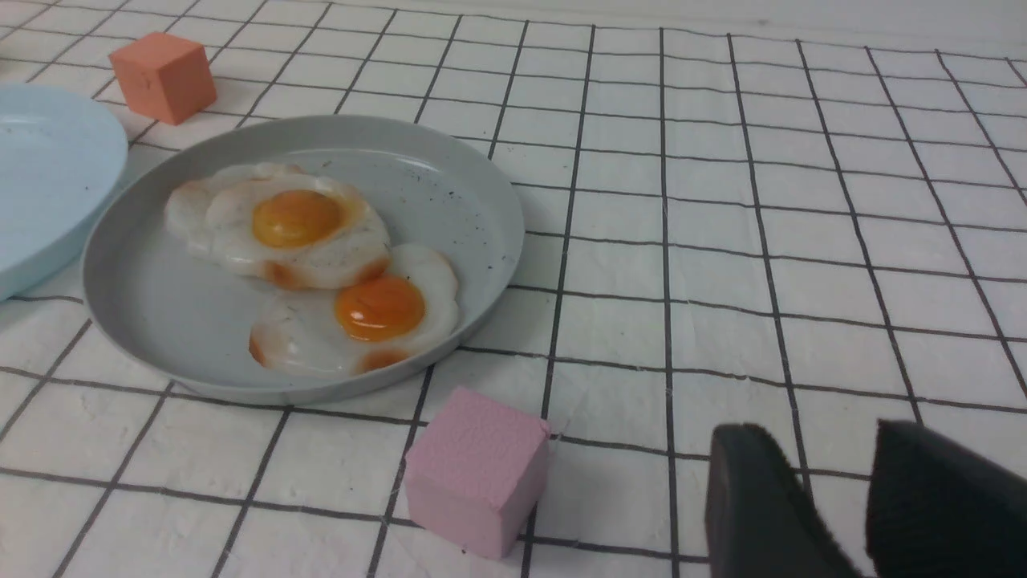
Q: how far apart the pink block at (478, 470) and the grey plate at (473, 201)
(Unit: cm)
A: About 17.9 centimeters
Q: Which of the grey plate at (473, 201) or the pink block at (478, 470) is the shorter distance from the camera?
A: The pink block
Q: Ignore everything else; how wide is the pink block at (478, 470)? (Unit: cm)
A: About 4.4 centimeters
